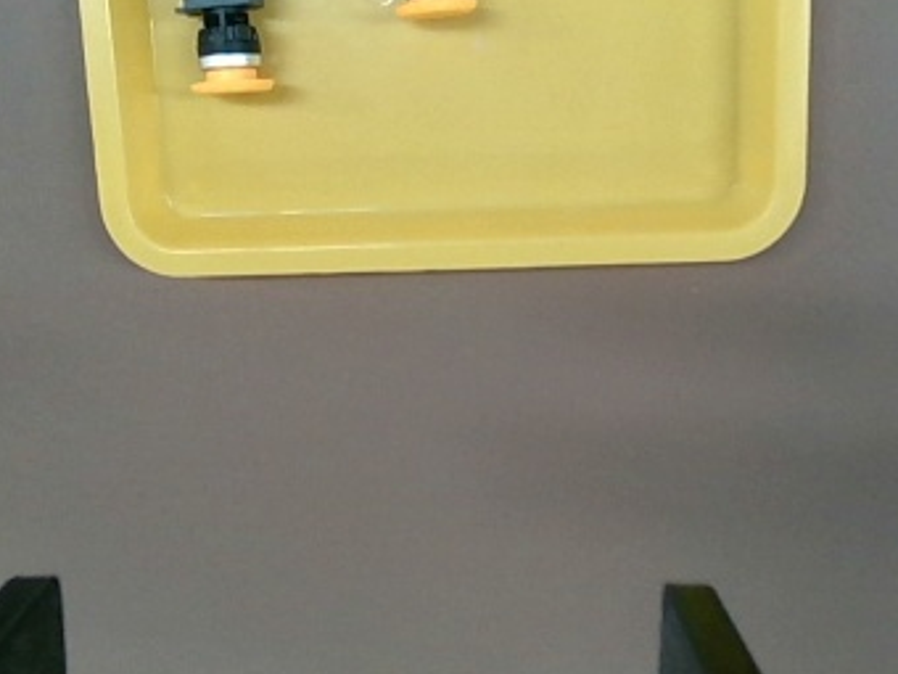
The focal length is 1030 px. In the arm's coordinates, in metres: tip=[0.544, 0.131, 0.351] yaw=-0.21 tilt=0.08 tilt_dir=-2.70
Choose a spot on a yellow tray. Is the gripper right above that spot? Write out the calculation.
Yellow tray: pixel (611, 117)
Going straight down, the gripper lands at: (453, 244)
Error right in the image ~ 0.077 m
Error up in the image ~ 0.060 m
Image right, in the arm's axes = (cos(yaw), sin(yaw)) = (cos(-0.21), sin(-0.21)) = (0.978, -0.208)
Image up, in the arm's axes = (-sin(yaw), cos(yaw)) = (0.208, 0.978)
Move = error right * image right + error up * image up = 0.077 * (0.978, -0.208) + 0.060 * (0.208, 0.978) = (0.088, 0.043) m
Target = tip + move = (0.544, 0.131) + (0.088, 0.043) = (0.632, 0.174) m
Distance to move = sqrt(0.088**2 + 0.043**2) = 0.098 m
Lined up (within 0.02 m)? 0.098 >= 0.02, so no
